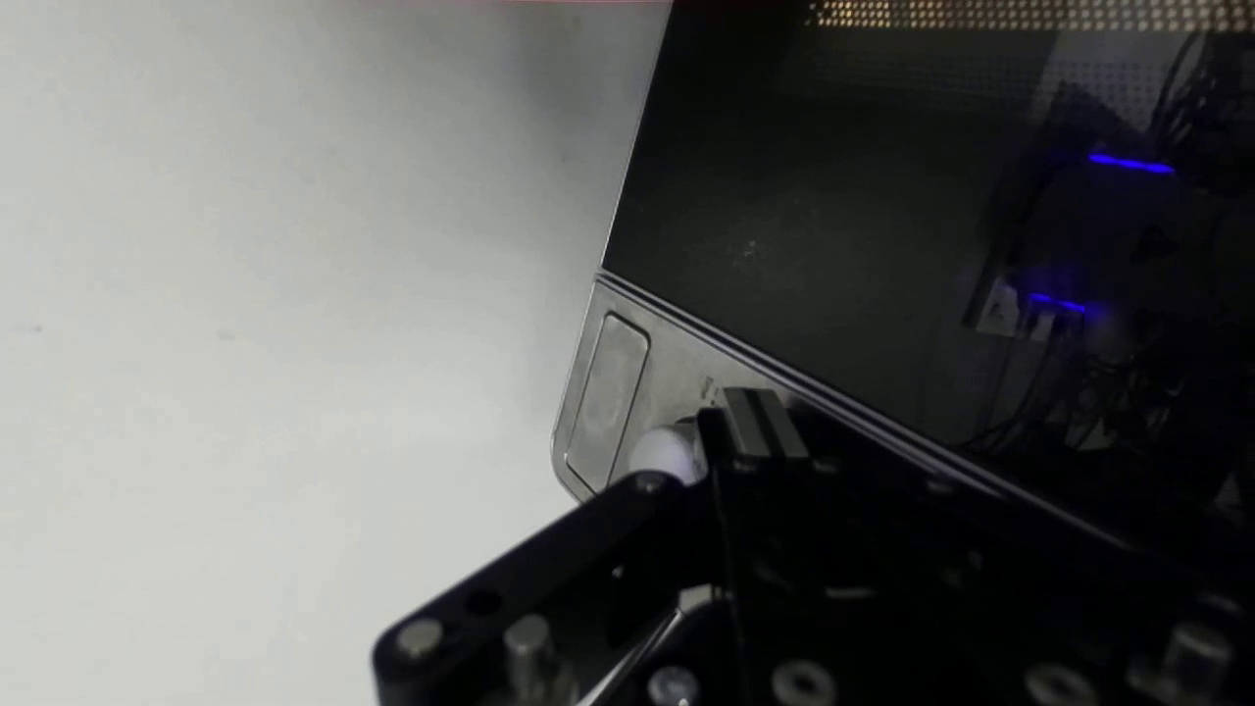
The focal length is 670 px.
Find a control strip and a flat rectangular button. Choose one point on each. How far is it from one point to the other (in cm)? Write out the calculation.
Control strip: pixel (676, 357), depth ≈ 20.3 cm
Flat rectangular button: pixel (607, 398), depth ≈ 22.9 cm
Offset in the image plane ≈ 2.5 cm
Depth offset = 22.9 - 20.3 = 2.6 cm
Total distance = √(offset in the image plane² + depth offset²) = √(2.5² + 2.6²) = 3.6 cm
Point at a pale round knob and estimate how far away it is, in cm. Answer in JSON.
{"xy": [659, 452], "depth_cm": 18.9}
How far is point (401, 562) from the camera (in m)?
0.25
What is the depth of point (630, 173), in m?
0.23
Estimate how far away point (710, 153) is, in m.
0.20
